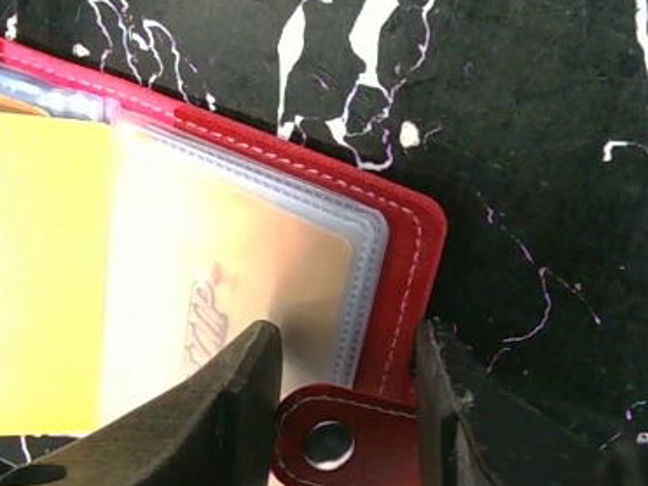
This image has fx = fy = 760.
> Give the 3D distance separating the spot at (294, 173) and the spot at (411, 97). Give it in m.
The Euclidean distance from the spot at (294, 173) to the spot at (411, 97) measures 0.027 meters.
> Please report the distance between the lens and the spot at (294, 173). Give it in m.
Relative to the camera, the spot at (294, 173) sits at a depth of 0.143 meters.
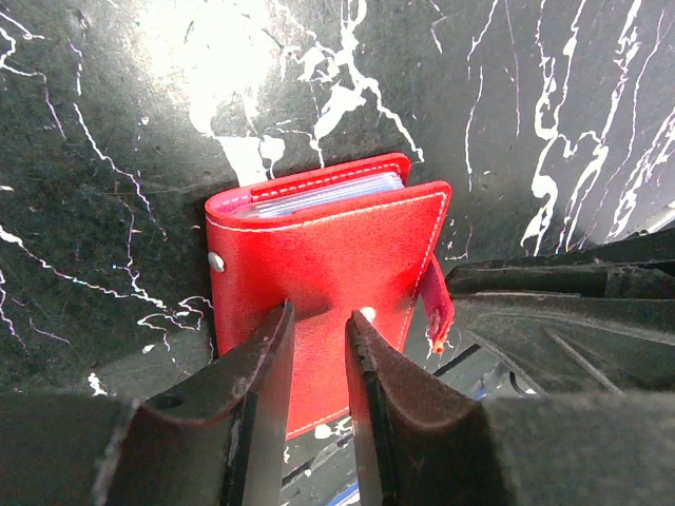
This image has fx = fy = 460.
> Give the 3D distance separating the spot at (100, 188) and the spot at (110, 403). Give it in m.
The Euclidean distance from the spot at (100, 188) to the spot at (110, 403) measures 0.088 meters.
> Please report the distance between the lens and the spot at (110, 403). Give it in m.
Relative to the camera, the spot at (110, 403) sits at a depth of 0.034 meters.
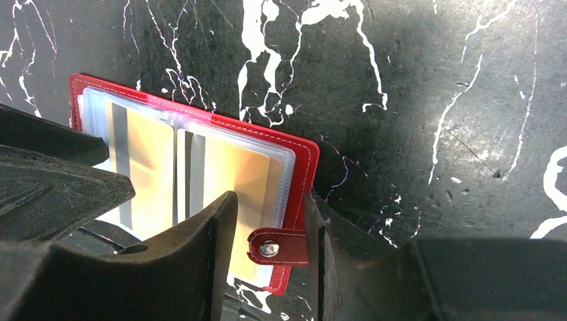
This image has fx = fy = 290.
> Give the 3D distance separating the spot at (100, 130) and the spot at (201, 302). Give it in m.
The Euclidean distance from the spot at (100, 130) to the spot at (201, 302) measures 0.146 meters.
> Please report the distance between the lens and the spot at (281, 215). Give it in m.
Relative to the camera, the spot at (281, 215) sits at a depth of 0.154 meters.
